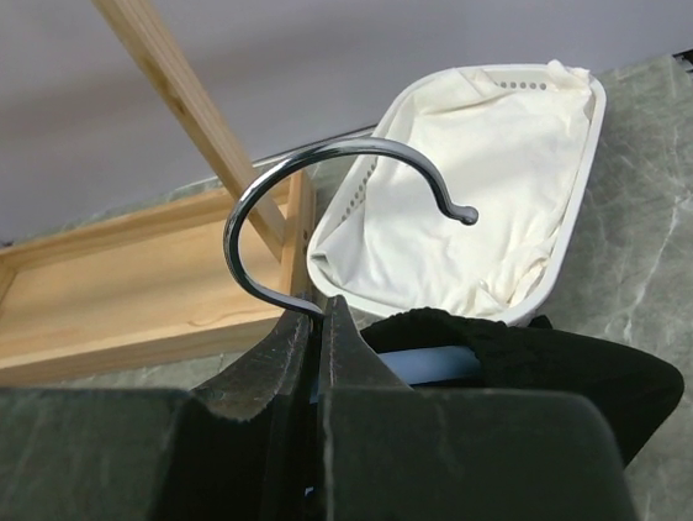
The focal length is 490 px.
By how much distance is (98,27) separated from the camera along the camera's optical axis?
61.7 centimetres

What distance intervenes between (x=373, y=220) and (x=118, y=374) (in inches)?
14.72

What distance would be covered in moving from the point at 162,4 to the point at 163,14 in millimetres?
13

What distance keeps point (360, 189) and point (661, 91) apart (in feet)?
1.298

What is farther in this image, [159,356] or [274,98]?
[274,98]

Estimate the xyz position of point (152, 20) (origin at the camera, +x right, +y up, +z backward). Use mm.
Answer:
(-159, 196, -384)

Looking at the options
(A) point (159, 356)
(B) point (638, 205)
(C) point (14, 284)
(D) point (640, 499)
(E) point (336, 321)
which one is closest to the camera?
(E) point (336, 321)

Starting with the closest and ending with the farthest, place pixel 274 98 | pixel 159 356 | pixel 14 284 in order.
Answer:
pixel 159 356
pixel 274 98
pixel 14 284

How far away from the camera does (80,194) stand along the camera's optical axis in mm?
837

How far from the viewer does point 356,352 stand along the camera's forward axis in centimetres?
9.8

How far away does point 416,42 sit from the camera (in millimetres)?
651

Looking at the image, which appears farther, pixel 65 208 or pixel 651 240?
pixel 65 208

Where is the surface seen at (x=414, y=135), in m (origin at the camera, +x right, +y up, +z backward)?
(0.084, 0.154, -0.592)

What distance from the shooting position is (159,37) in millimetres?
391

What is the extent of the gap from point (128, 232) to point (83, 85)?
8.72 inches

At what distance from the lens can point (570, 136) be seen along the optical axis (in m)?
0.491

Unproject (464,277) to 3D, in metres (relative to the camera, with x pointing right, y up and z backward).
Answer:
(0.110, -0.015, -0.456)

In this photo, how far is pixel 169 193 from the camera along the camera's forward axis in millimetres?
826

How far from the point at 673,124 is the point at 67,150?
0.858 metres

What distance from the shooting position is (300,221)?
598 millimetres

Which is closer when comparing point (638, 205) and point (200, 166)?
point (638, 205)

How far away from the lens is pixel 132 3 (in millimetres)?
362

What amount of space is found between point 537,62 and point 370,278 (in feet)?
1.349
